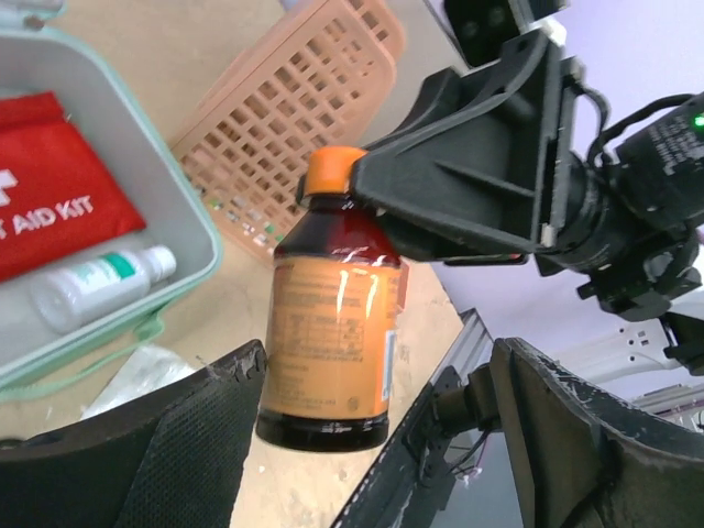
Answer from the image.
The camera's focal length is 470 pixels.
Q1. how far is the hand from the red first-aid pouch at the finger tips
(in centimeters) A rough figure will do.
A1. 35 cm

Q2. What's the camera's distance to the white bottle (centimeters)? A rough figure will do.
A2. 33 cm

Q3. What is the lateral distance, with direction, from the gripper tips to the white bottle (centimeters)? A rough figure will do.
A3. left by 23 cm

